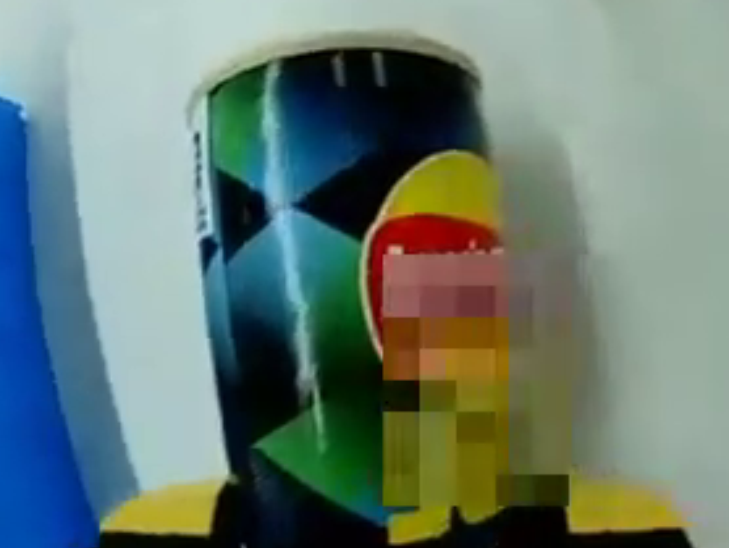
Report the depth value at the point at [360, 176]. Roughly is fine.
Around 89 mm.
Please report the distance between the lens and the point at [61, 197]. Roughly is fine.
Around 206 mm.
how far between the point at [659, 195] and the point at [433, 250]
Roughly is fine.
Around 83 mm.
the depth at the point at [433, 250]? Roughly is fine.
Around 91 mm.
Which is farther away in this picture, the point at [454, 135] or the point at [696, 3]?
The point at [696, 3].
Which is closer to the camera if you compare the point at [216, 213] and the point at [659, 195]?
The point at [216, 213].
